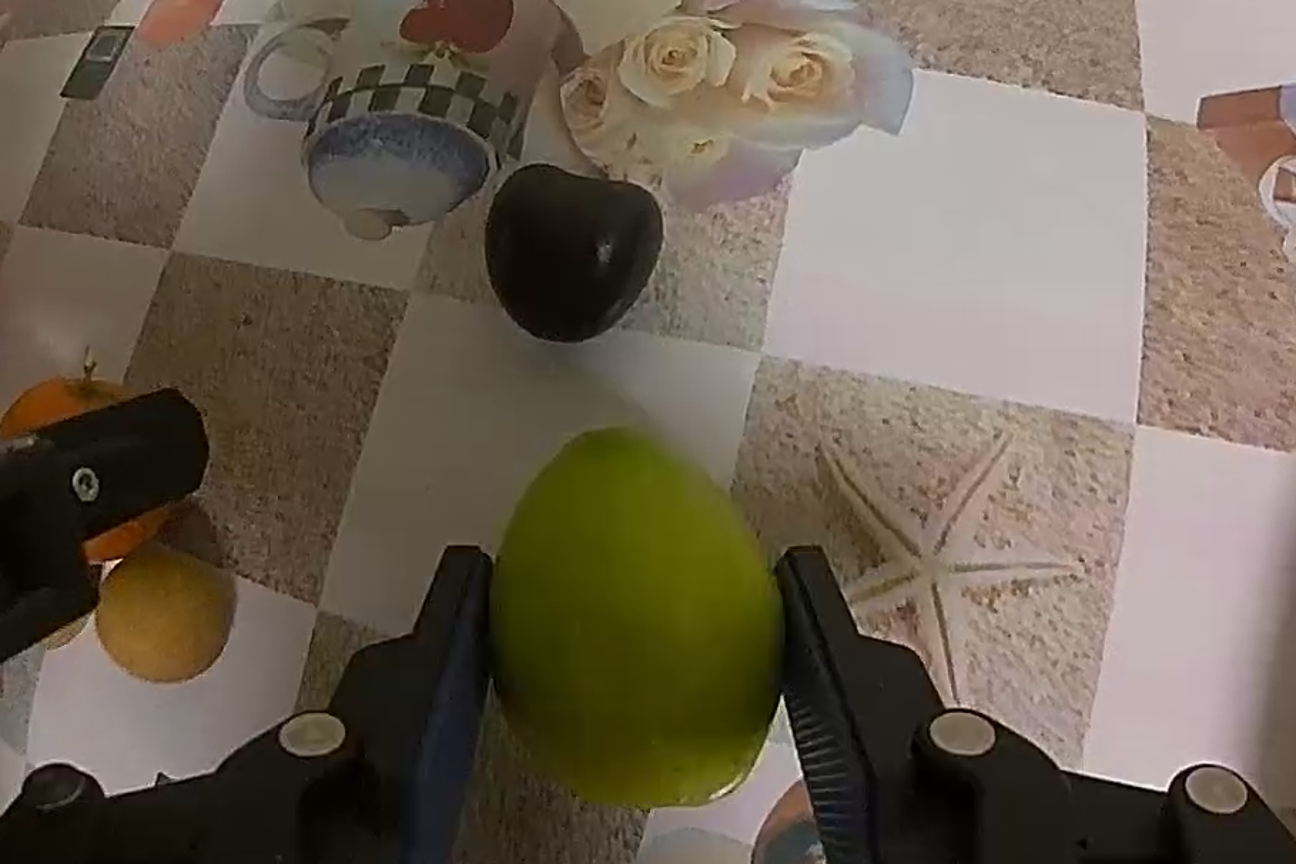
Query: Is the width of the green mango greater than 2 centimetres?
Result: yes
Query: On screen, must the green mango move down or up to reach the dark avocado?
Result: up
Query: Is the dark avocado narrow enough to fit in the gripper, which opens to 1.4 centimetres?
Result: no
